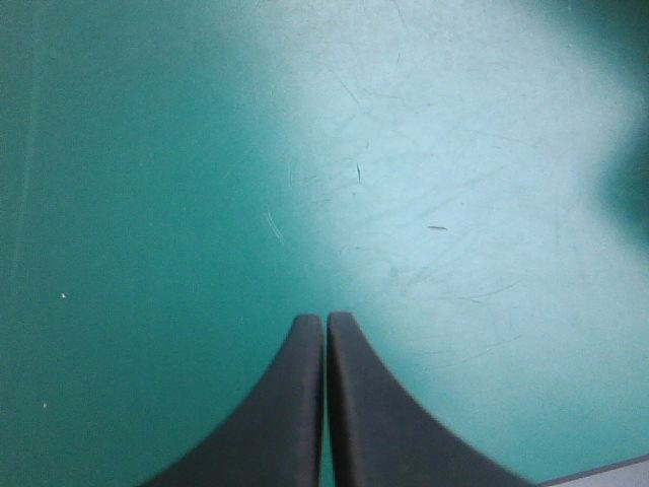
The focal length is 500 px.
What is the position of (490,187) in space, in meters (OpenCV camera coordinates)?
(0.089, -0.016, 0.264)

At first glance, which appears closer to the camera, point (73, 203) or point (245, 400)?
point (245, 400)

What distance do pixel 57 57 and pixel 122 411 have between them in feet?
0.66

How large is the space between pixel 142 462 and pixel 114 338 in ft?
0.21

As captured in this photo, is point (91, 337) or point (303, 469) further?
point (91, 337)

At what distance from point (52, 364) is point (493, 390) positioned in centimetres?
22.5

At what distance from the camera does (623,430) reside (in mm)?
241

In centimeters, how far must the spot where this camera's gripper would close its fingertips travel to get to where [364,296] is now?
14.1

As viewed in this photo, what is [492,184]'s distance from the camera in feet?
0.87

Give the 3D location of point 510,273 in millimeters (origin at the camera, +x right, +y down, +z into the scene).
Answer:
(97, 28, 256)

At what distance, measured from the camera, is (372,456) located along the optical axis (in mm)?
64

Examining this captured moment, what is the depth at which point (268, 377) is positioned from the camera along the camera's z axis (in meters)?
0.09

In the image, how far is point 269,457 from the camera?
0.210ft

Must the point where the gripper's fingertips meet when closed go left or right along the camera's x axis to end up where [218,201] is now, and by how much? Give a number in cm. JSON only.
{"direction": "left", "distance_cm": 5.7}

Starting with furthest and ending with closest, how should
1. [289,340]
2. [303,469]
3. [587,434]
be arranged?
[587,434] → [289,340] → [303,469]

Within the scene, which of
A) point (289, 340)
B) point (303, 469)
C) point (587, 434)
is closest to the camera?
point (303, 469)

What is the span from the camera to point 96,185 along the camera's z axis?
27.9 centimetres

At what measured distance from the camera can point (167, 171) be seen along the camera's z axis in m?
0.28

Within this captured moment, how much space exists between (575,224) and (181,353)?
0.21m

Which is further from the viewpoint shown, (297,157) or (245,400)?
(297,157)

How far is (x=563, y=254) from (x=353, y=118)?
0.13 metres

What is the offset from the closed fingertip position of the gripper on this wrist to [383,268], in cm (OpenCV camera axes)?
(3.1, -0.5, 14.1)

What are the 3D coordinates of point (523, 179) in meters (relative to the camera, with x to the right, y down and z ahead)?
(0.106, -0.021, 0.264)

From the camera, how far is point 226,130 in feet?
0.92

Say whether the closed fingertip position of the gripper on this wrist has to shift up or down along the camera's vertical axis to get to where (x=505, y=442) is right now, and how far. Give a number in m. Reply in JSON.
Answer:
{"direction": "down", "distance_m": 0.076}

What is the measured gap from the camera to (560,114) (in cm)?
26.8

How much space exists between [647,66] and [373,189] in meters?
0.16
